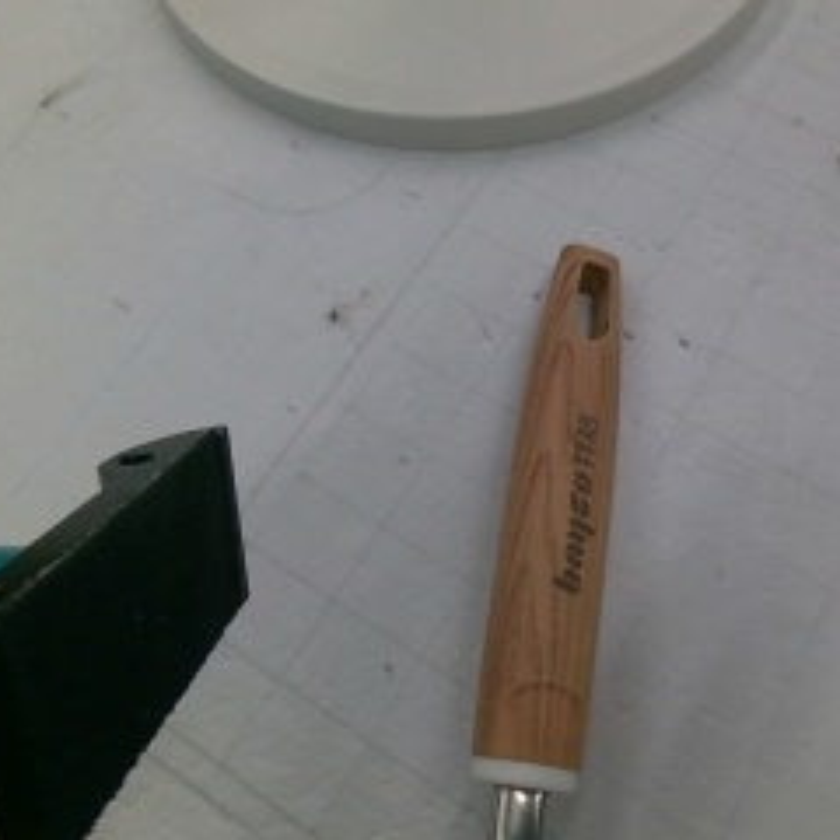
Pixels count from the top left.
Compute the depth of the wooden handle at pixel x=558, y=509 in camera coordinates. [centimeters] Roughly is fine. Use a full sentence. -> The z-distance from the camera to the wooden handle at pixel x=558, y=509 is 15 centimeters.
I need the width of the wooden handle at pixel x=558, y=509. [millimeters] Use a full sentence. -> Side to side, the width of the wooden handle at pixel x=558, y=509 is about 20 millimeters.
